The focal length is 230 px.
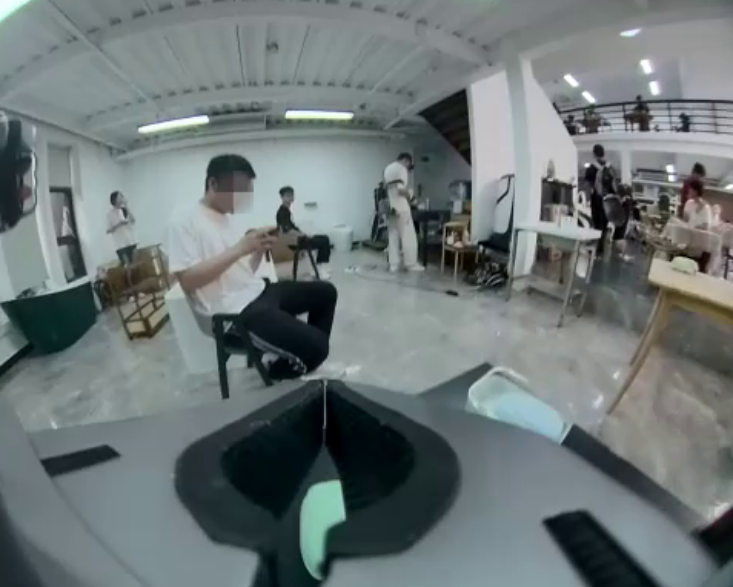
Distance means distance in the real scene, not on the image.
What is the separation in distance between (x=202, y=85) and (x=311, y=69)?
1.569 meters

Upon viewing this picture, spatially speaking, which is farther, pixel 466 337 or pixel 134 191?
pixel 134 191

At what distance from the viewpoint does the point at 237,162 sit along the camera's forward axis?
0.855 meters

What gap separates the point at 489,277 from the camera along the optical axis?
2669 mm

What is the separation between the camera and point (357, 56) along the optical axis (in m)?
2.064

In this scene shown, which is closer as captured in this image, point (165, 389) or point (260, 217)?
point (165, 389)

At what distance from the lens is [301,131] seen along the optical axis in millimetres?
3841

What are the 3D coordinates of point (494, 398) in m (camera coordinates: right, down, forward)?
(0.173, 0.142, 0.289)

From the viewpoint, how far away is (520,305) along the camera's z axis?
2.317 m

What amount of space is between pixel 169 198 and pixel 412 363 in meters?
5.237

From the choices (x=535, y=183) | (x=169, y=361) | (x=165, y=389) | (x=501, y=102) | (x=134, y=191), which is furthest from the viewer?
(x=134, y=191)

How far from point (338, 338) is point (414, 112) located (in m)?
4.228

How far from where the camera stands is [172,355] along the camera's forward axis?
4.750ft

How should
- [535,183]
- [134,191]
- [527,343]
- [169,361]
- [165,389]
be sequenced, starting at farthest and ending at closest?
[134,191] > [535,183] > [527,343] > [169,361] > [165,389]

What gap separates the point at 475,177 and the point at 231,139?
4.413 metres

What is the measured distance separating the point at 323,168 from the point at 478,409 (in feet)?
17.426

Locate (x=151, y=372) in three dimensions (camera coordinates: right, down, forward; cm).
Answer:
(-154.6, 63.9, 123.7)

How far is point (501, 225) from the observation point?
10.225 feet

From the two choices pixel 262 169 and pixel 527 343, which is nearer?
pixel 527 343

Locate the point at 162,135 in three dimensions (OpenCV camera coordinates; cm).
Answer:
(-386.3, -300.4, 275.9)

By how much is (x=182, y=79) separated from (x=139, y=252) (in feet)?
7.744

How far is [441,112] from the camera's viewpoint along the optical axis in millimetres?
3462

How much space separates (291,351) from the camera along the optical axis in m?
0.894
